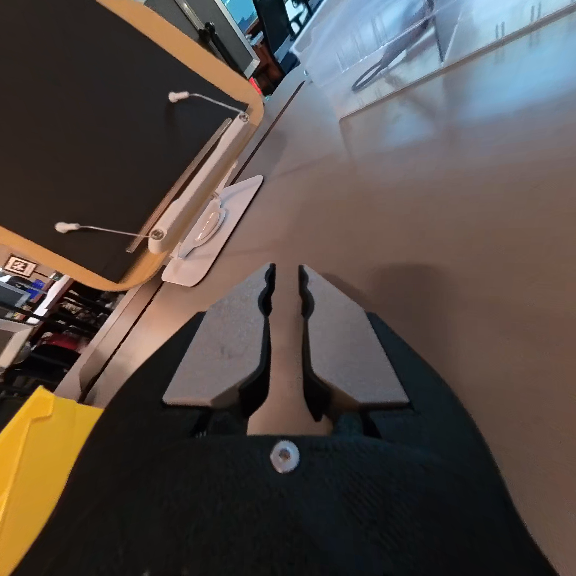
Check whether the distance from the camera to the long white bar near column 199, row 184 is below 100 millimetres. (yes/no)
no
depth from camera for the black board near column 93, row 140
Report lengths in millimetres.
268 millimetres
Please estimate how far the long white bar near column 199, row 184 lies from the yellow bin near column 37, row 461. Report lengths in millimetres.
260 millimetres
In this picture, how far from the camera is the yellow bin near column 37, row 461? Report lengths in millimetres.
133 millimetres
Need the farther of the white base plate near column 218, row 236 and the surface at column 282, row 386 from the camera.
the white base plate near column 218, row 236
